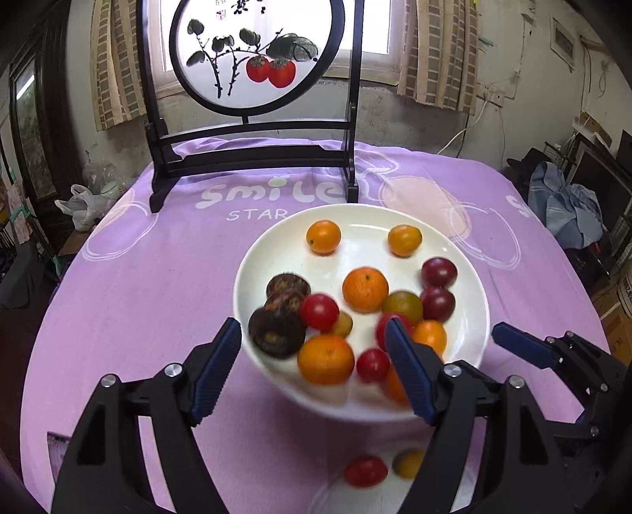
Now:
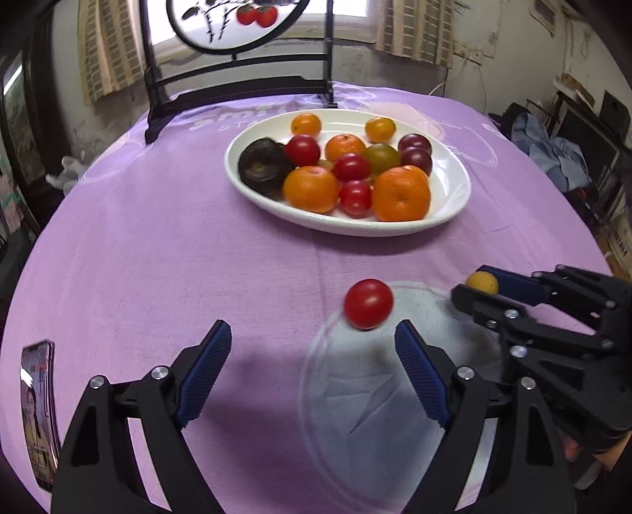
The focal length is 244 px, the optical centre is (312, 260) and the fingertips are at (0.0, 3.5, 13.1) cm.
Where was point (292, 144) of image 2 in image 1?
[308, 307]
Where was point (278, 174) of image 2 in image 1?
[292, 345]
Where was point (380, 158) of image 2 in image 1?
[402, 313]
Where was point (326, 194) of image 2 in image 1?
[343, 370]
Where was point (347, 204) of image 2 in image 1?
[363, 371]
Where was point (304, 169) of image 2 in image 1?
[320, 345]
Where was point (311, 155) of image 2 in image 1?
[327, 320]
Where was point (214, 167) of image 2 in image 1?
[221, 285]
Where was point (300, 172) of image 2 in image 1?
[316, 351]
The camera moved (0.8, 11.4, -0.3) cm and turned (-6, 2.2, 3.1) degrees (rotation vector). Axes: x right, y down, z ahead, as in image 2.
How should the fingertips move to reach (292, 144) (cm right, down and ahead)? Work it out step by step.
Same point in image 1: (308, 307)
Lens distortion: too large to triangulate
Depth: about 18.6 cm
Right of the camera: about -1.7 cm
Down from the camera: about -9.7 cm
Offset = (right, down, depth) - fingertips = (-1.7, -9.7, 18.6) - (0.0, 3.5, 13.1) = (-1.7, -13.2, 5.5) cm
Is that point where the fingertips would close? no
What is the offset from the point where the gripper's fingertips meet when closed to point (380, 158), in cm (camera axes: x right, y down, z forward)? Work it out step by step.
Same point in image 1: (402, 313)
Lens distortion: too large to triangulate
Depth: about 20.3 cm
Right of the camera: about 6.3 cm
Down from the camera: about -9.3 cm
Offset = (right, down, depth) - fingertips = (6.3, -9.3, 20.3) - (0.0, 3.5, 13.1) = (6.3, -12.8, 7.2) cm
Is that point where the fingertips would close? no
